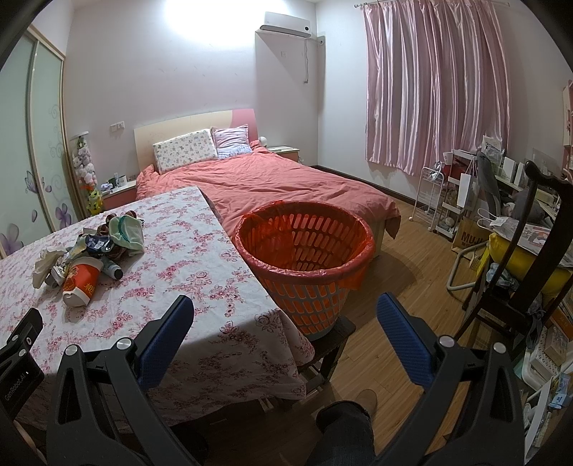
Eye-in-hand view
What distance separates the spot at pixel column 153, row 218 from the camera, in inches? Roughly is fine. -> 19
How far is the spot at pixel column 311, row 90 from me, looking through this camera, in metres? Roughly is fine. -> 2.78
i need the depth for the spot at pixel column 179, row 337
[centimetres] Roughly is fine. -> 9
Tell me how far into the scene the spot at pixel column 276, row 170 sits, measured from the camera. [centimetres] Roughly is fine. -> 175
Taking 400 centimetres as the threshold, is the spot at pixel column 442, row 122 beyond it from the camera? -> no
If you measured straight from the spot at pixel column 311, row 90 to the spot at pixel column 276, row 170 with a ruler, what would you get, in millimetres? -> 1974
